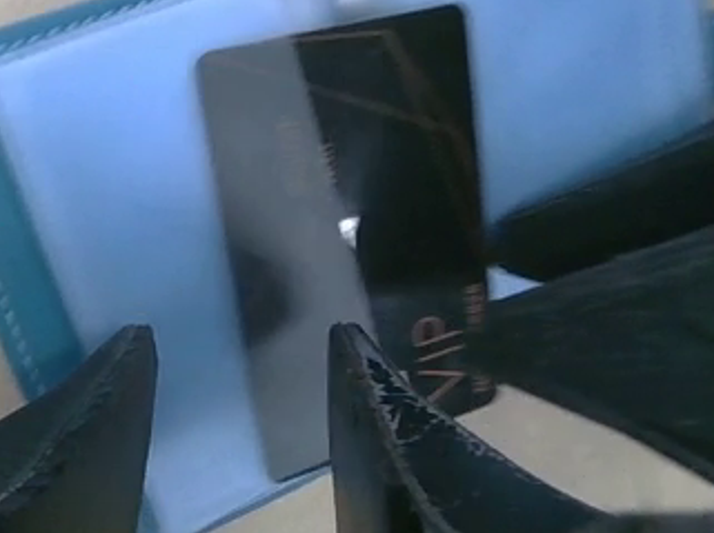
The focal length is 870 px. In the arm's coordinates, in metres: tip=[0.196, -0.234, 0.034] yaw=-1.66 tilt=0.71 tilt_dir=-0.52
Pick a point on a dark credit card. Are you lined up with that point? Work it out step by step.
Dark credit card: pixel (336, 125)
Spot straight below the gripper: (217, 319)
Offset right in the image ≈ 0.022 m
Offset up in the image ≈ 0.035 m
Image right, in the arm's axes = (cos(yaw), sin(yaw)) = (cos(-1.66), sin(-1.66)) = (-0.089, -0.996)
Image up, in the arm's axes = (-sin(yaw), cos(yaw)) = (0.996, -0.089)
Move = offset right × image right + offset up × image up = 0.022 × (-0.089, -0.996) + 0.035 × (0.996, -0.089) = (0.033, -0.025) m
Goal = tip + move = (0.196, -0.234) + (0.033, -0.025) = (0.229, -0.259) m
Length of the move = √(0.033² + (-0.025)²) = 0.041 m
Lined up (within 0.02 m)? 0.041 ≥ 0.02, so no
